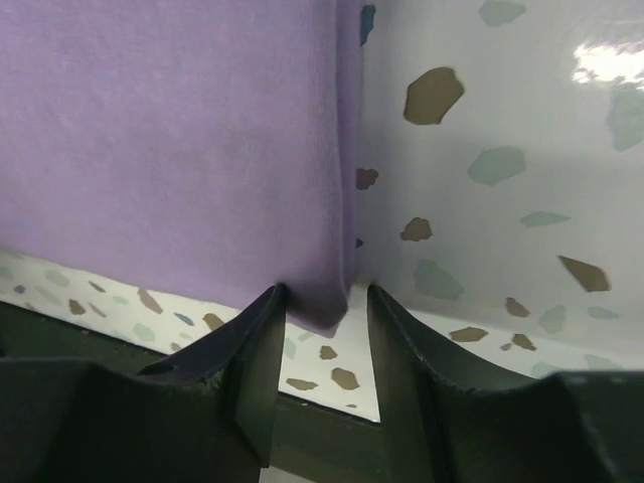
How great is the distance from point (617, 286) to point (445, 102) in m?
0.075

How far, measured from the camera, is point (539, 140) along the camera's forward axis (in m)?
0.096

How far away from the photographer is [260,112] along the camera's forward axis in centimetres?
10.5

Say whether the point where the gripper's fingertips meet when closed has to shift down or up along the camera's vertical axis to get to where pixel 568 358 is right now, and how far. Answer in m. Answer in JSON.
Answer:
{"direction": "down", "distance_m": 0.022}

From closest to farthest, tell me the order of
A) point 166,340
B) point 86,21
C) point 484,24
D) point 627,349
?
point 484,24, point 86,21, point 627,349, point 166,340

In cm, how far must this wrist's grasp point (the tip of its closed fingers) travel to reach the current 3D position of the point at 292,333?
4.6

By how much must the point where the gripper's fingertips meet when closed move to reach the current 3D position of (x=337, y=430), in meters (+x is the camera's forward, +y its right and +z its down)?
(0.084, 0.006, 0.090)

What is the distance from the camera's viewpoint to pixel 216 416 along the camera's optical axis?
61mm

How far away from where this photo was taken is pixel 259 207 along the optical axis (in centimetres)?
12.8

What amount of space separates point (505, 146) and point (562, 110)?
0.57 inches

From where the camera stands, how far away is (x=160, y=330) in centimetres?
22.9

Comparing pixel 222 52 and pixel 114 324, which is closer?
pixel 222 52

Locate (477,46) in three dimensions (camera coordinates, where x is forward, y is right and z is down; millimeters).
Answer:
(87, 33, -45)

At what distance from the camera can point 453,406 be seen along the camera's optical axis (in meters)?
0.050

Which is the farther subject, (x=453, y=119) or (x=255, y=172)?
(x=255, y=172)

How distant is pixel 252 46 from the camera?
94 mm

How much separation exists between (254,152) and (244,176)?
0.41 inches

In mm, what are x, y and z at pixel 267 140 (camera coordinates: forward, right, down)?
(110, -17, -30)

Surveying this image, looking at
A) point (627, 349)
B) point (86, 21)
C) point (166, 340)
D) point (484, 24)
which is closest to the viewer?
point (484, 24)

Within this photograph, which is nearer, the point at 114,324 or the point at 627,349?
the point at 627,349

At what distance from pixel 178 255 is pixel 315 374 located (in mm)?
94

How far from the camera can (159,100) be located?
0.372ft

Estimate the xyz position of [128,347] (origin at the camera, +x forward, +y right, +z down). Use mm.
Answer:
(259, -133, 66)

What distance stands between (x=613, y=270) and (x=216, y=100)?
0.398 feet

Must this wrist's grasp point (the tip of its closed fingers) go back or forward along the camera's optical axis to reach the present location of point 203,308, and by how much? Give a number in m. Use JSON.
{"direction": "forward", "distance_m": 0.048}

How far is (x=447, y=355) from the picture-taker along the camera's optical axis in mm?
83

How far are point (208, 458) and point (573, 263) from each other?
10.8 centimetres
